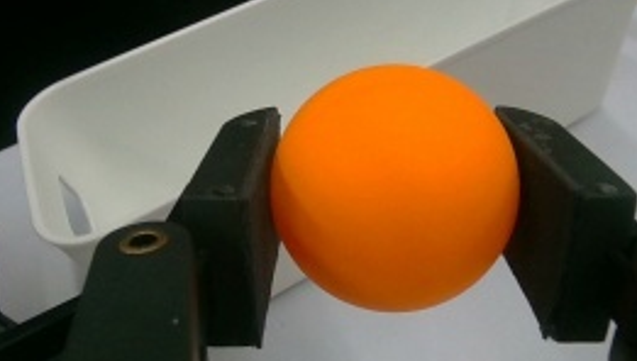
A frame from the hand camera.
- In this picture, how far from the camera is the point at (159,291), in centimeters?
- About 6.4cm
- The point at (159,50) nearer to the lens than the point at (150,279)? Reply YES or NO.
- NO
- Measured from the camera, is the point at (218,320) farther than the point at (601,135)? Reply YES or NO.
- NO
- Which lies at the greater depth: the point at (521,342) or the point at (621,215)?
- The point at (521,342)
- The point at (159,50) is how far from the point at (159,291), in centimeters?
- About 20.3cm
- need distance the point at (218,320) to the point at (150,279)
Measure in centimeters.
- About 1.9cm
